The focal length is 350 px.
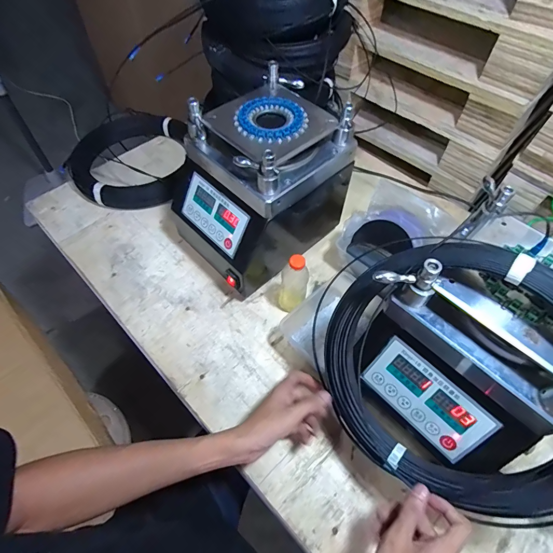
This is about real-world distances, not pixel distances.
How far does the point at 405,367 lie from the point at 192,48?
1.31 m

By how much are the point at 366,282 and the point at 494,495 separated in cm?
27.8

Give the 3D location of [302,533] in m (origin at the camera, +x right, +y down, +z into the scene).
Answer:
(0.036, 0.362, 0.495)

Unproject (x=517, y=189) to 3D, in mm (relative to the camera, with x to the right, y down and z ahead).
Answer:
(567, -205, 825)

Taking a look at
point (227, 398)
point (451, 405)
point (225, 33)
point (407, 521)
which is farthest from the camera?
point (225, 33)

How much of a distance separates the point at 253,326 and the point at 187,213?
0.817 feet

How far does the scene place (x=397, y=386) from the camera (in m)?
0.47

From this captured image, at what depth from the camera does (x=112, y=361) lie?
154.2cm

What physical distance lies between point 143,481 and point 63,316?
4.561ft

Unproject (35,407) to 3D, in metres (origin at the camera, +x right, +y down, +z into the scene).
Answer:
(-0.500, 0.271, 0.726)

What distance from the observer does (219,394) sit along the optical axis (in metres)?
0.60

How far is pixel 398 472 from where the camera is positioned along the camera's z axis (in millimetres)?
452

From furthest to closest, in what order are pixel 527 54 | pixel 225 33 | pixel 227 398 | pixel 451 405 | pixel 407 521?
pixel 225 33 > pixel 527 54 > pixel 227 398 > pixel 451 405 > pixel 407 521

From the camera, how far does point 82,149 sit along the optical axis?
900 mm

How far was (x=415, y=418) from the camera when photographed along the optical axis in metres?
0.47

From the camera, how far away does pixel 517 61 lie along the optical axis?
70.1 cm

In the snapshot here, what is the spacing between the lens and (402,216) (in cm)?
66.9

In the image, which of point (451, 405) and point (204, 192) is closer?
point (451, 405)

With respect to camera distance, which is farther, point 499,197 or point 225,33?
point 225,33

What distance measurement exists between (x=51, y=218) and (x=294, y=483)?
767mm

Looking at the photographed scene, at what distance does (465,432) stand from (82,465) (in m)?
0.45

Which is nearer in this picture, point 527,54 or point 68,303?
point 527,54

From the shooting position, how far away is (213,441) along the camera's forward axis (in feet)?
1.43
